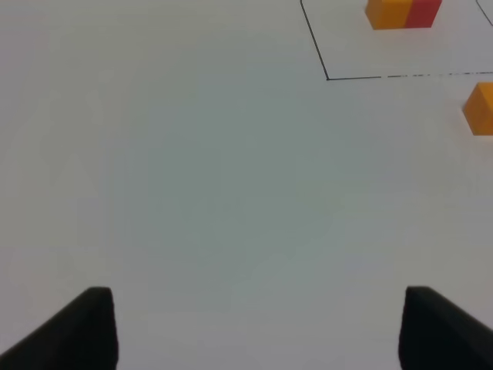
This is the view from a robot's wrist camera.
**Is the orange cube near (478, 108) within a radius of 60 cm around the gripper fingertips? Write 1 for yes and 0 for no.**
1

